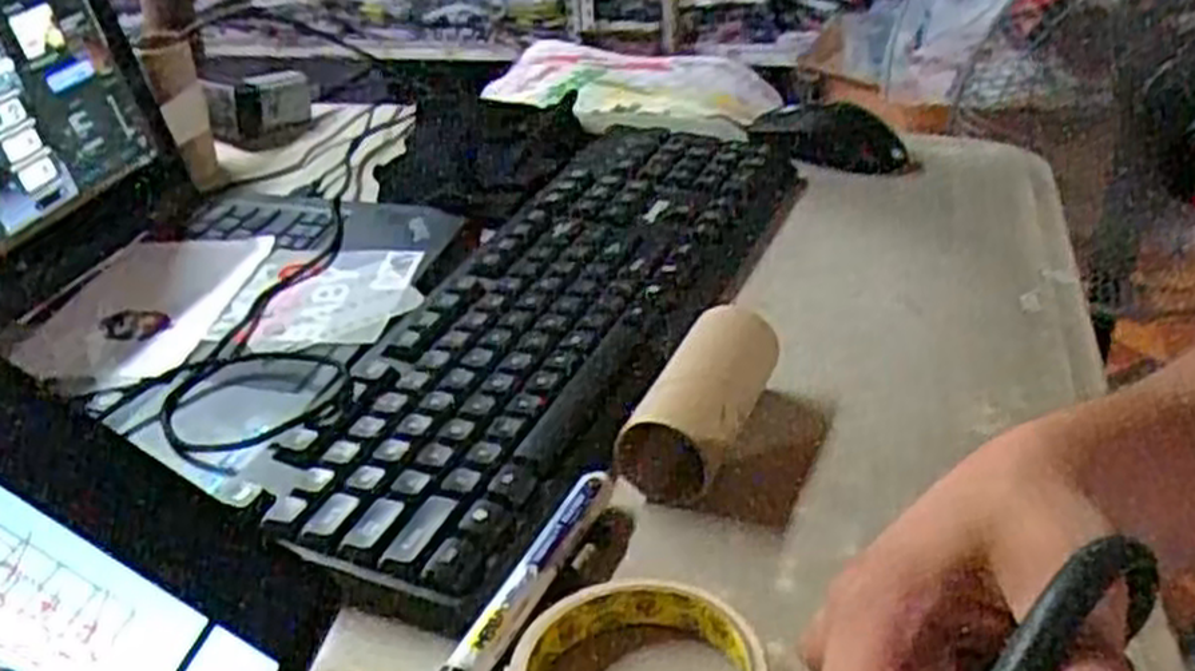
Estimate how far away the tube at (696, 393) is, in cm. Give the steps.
Endpoints: (755, 311), (644, 496)
True size ≈ 9.8 cm
Size in the image = √((755 - 644)² + (496 - 311)²) = 216 px
Focal length ≈ 1050 px
Depth = focal length × true size / size in the image = 1050 × 9.8 / 216 = 47.6 cm
